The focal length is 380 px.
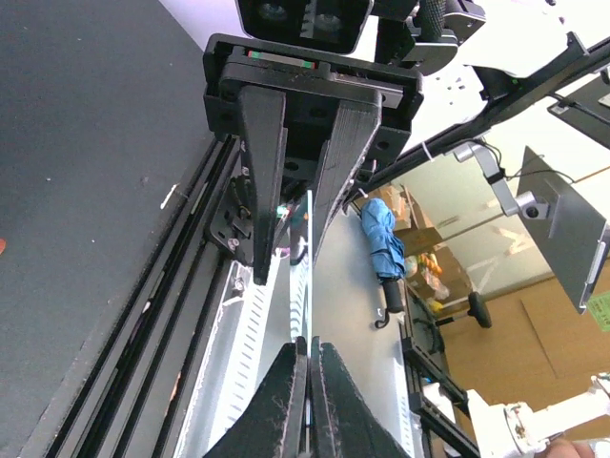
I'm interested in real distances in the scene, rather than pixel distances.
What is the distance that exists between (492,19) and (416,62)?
0.098 m

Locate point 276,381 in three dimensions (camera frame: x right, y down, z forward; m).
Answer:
(-0.005, 0.028, 0.069)

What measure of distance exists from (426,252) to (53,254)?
11.239 feet

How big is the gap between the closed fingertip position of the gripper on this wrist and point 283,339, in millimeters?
382

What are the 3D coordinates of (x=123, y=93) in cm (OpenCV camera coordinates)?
(-20.7, -15.7, 42.1)

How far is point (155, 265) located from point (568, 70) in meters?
0.521

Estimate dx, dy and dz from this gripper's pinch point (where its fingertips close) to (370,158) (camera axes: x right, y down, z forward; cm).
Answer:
(3.4, -7.2, 10.5)

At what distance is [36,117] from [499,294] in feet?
12.912

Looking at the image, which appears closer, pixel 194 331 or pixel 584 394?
pixel 194 331

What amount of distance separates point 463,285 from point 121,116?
3602 millimetres

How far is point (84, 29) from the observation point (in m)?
0.413

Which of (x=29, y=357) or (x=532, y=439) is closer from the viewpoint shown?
(x=29, y=357)

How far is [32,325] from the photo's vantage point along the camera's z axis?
0.823ft

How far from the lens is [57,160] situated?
318mm

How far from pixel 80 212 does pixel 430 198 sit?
3.271 metres

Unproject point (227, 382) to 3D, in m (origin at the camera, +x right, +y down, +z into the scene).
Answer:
(-0.076, 0.146, 0.362)

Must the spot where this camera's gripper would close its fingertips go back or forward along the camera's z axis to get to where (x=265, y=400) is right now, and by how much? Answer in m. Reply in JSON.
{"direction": "back", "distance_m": 0.033}

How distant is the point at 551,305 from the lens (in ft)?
10.664

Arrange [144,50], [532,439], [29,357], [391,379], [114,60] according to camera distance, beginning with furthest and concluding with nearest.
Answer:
1. [532,439]
2. [391,379]
3. [144,50]
4. [114,60]
5. [29,357]

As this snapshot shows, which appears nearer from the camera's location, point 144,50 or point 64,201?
point 64,201

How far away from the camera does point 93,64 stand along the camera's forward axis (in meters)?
0.401

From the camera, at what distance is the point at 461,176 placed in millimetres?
3157

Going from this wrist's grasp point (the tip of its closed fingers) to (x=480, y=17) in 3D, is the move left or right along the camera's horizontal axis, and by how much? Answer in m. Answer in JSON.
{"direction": "right", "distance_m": 0.126}

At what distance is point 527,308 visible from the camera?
3.348 meters

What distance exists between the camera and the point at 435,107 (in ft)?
1.433

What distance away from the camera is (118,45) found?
0.449 metres

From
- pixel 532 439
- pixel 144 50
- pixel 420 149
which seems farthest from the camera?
pixel 532 439
